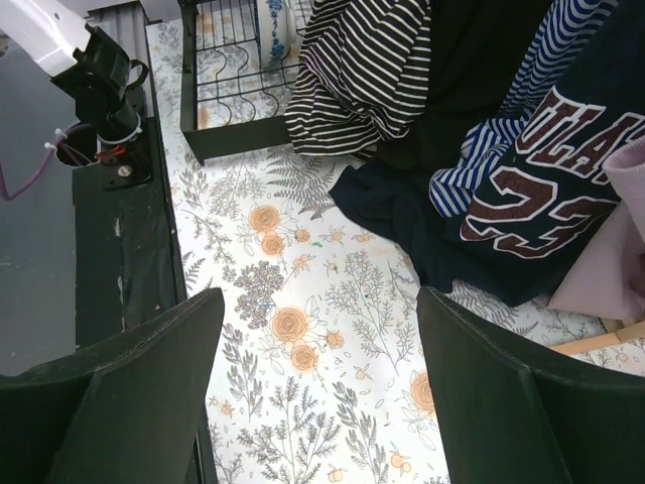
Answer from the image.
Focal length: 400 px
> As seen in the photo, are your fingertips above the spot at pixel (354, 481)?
yes
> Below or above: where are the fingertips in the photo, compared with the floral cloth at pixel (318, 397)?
above
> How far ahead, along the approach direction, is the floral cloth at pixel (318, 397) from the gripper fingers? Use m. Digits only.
0.066
